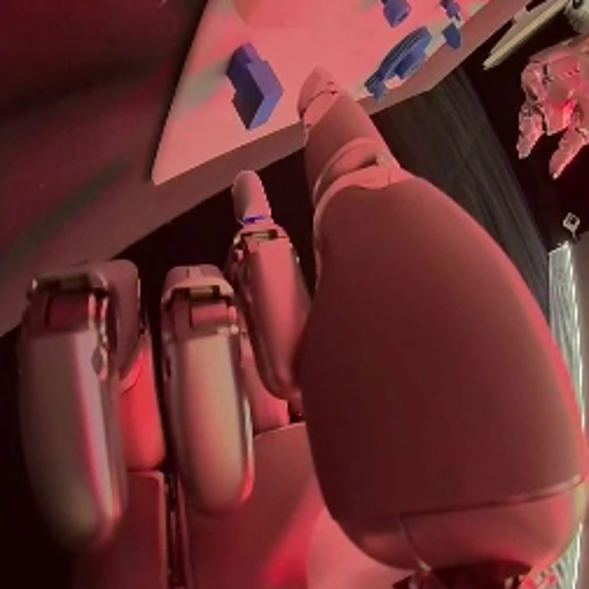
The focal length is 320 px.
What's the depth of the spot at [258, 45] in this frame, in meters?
0.123 meters
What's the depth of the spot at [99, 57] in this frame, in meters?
0.082 meters
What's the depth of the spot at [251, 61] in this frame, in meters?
0.120 meters
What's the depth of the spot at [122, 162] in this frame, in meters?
0.148 meters
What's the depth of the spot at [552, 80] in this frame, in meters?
0.257 meters
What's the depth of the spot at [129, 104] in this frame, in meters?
0.114 meters
